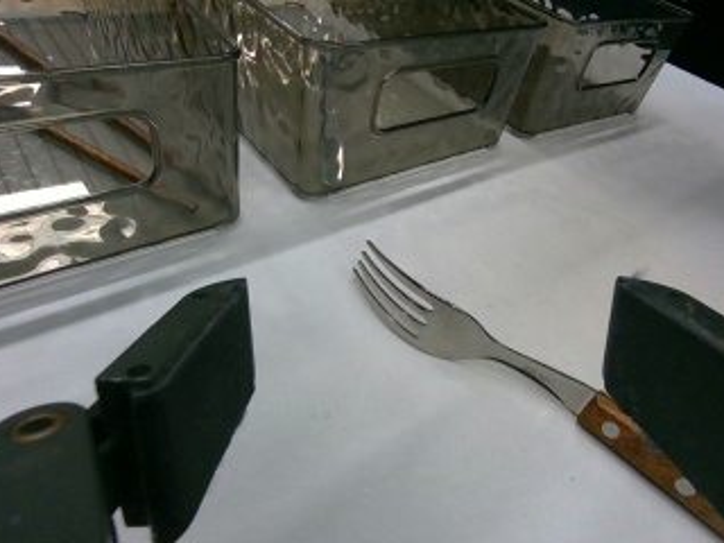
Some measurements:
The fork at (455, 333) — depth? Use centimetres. 19.3 cm from the camera.
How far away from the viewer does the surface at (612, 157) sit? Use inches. Somewhere near 13.0 in.
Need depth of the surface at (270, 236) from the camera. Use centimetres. Roughly 22.0 cm.
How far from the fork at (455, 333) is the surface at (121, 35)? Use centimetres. Roughly 26.2 cm in a straight line.
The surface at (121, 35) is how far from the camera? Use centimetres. The depth is 29.3 cm.
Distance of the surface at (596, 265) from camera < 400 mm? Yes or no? yes
